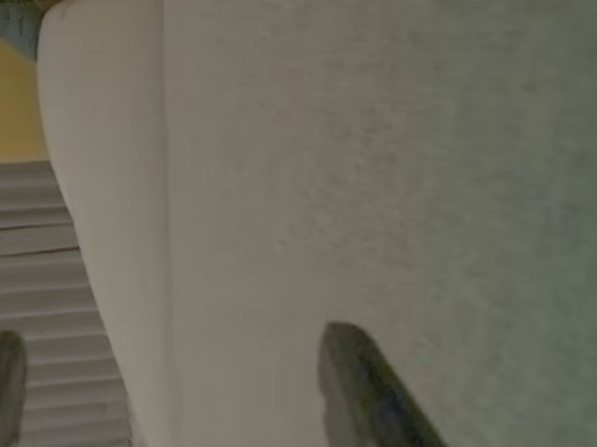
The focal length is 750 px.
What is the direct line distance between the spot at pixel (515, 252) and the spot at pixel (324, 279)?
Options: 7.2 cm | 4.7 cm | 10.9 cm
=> 7.2 cm
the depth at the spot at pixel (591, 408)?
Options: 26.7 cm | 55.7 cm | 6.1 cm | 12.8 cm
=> 12.8 cm
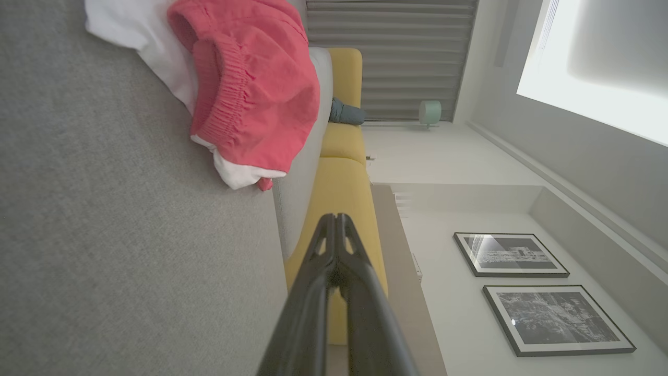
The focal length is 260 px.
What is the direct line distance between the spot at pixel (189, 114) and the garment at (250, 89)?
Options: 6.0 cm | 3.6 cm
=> 6.0 cm
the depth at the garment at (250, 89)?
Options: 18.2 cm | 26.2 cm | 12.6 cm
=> 18.2 cm
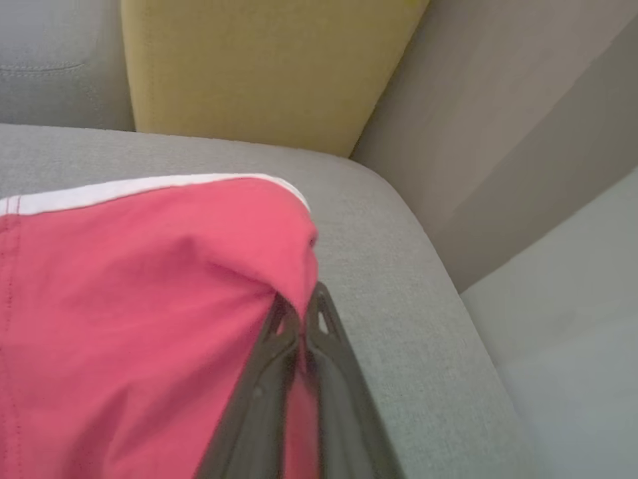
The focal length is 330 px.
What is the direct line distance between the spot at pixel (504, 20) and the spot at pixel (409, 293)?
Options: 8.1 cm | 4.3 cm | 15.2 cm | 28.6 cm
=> 28.6 cm
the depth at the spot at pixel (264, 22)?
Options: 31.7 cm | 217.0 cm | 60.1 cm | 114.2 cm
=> 31.7 cm
